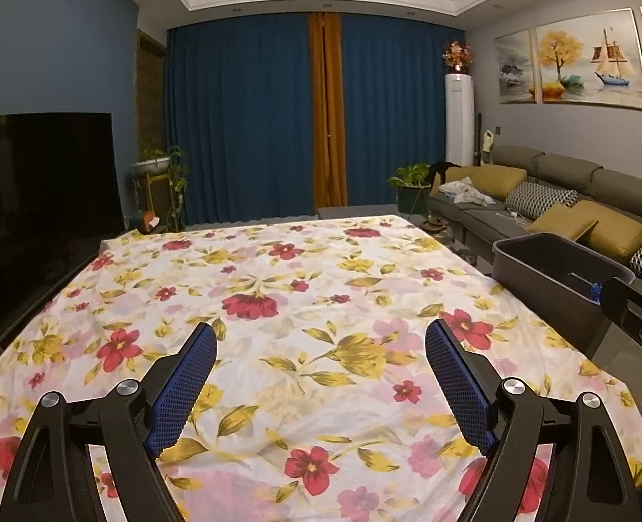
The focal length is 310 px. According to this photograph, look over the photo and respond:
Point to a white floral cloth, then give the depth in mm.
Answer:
(305, 328), 341 mm

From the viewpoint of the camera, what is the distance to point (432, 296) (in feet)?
1.267

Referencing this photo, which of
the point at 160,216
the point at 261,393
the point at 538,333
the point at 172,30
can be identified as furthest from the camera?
the point at 172,30

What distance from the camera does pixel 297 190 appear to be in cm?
317.9

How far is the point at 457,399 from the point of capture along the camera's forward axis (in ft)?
0.264

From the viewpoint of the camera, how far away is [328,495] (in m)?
0.159

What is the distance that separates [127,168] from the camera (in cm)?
190.5

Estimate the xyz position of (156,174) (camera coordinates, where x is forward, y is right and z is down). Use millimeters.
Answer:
(1931, -1205, -619)

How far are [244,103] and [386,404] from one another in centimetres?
318.0

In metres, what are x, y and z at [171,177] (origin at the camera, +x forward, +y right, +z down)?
(2.042, -1.132, -0.619)

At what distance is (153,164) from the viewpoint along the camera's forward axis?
1852mm

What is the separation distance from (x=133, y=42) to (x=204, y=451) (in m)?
2.846

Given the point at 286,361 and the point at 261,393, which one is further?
the point at 286,361

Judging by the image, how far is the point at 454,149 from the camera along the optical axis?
2.976 meters

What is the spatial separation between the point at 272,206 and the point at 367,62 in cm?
189.7

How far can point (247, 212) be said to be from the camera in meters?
3.193

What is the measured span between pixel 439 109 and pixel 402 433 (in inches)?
140.50

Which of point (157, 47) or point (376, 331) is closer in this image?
point (376, 331)
